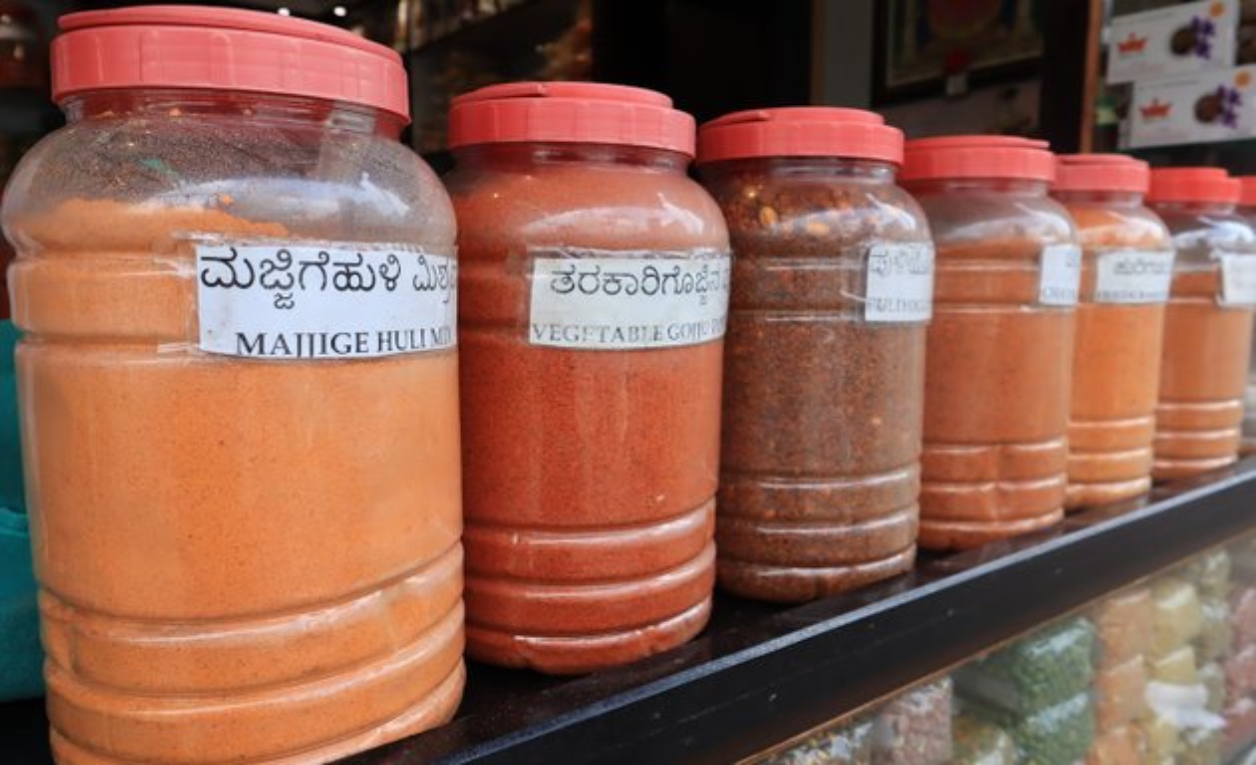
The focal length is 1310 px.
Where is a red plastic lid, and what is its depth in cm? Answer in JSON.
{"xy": [569, 116], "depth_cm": 53.9}
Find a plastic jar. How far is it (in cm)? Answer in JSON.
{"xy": [587, 373], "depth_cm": 54.8}
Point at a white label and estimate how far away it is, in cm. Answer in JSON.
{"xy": [323, 301], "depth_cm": 46.5}
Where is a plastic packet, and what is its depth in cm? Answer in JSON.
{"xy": [1033, 670], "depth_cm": 84.1}
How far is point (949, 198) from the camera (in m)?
0.733
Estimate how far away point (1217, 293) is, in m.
0.883
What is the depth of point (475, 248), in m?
0.550
